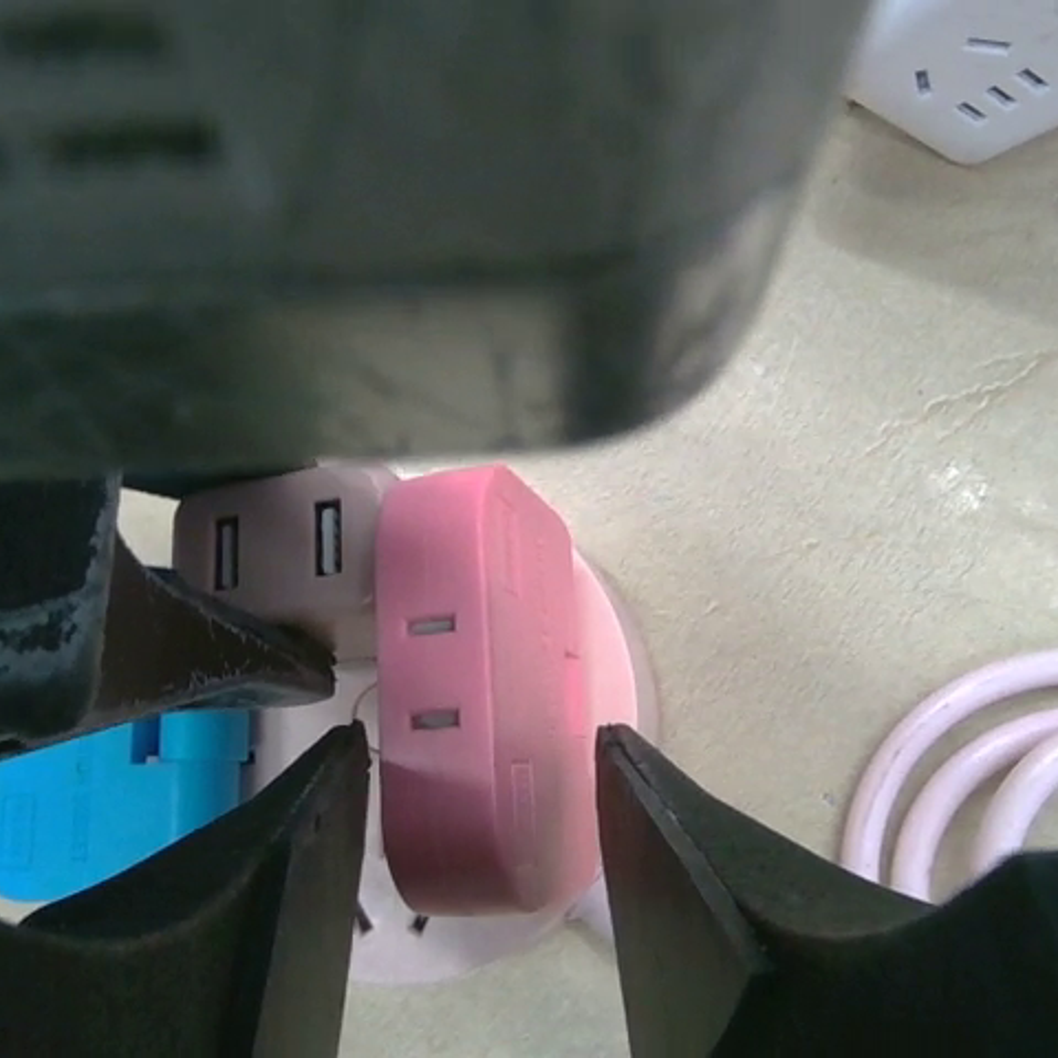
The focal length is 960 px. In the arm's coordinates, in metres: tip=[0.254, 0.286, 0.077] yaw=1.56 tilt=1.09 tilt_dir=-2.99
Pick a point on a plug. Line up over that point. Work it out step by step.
Plug: pixel (272, 534)
Where the gripper would land: (482, 711)
Gap right in the image ≈ -0.032 m
Gap up in the image ≈ 0.029 m
Image right, in the arm's axes = (cos(yaw), sin(yaw)) = (cos(1.56), sin(1.56)) = (0.011, 1.000)
Image up, in the arm's axes = (-sin(yaw), cos(yaw)) = (-1.000, 0.011)
Move = gap right × image right + gap up × image up = -0.032 × (0.011, 1.000) + 0.029 × (-1.000, 0.011) = (-0.029, -0.032) m
Goal = tip + move = (0.254, 0.286) + (-0.029, -0.032) = (0.225, 0.254) m
Distance to move = √((-0.029)² + (-0.032)²) = 0.043 m
Lined up before moving (within 0.02 m)? 0.043 ≥ 0.02, so no
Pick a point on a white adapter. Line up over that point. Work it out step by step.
White adapter: pixel (979, 71)
Where the gripper would land: (482, 711)
Gap right in the image ≈ 0.089 m
Gap up in the image ≈ 0.118 m
Image right, in the arm's axes = (cos(yaw), sin(yaw)) = (cos(1.56), sin(1.56)) = (0.011, 1.000)
Image up, in the arm's axes = (-sin(yaw), cos(yaw)) = (-1.000, 0.011)
Move = gap right × image right + gap up × image up = 0.089 × (0.011, 1.000) + 0.118 × (-1.000, 0.011) = (-0.117, 0.090) m
Goal = tip + move = (0.254, 0.286) + (-0.117, 0.090) = (0.137, 0.376) m
Distance to move = √((-0.117)² + 0.090²) = 0.148 m
Lined up before moving (within 0.02 m)? 0.148 ≥ 0.02, so no
